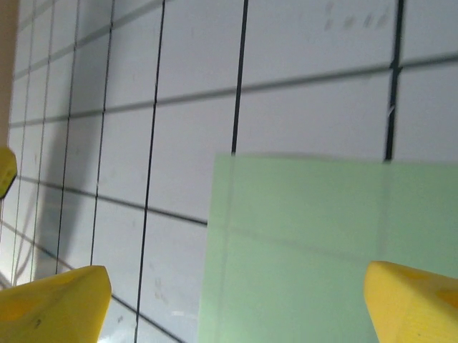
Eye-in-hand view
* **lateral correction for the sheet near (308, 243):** right
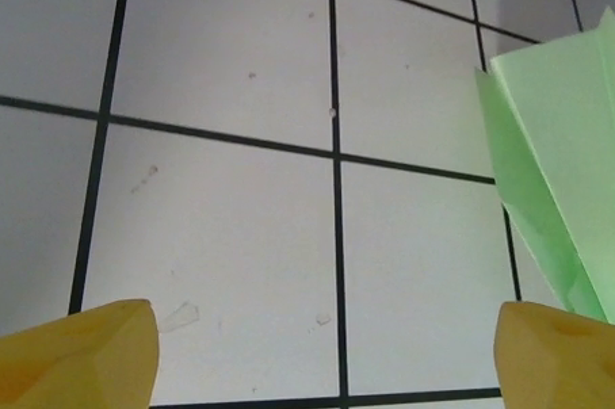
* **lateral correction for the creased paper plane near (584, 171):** right
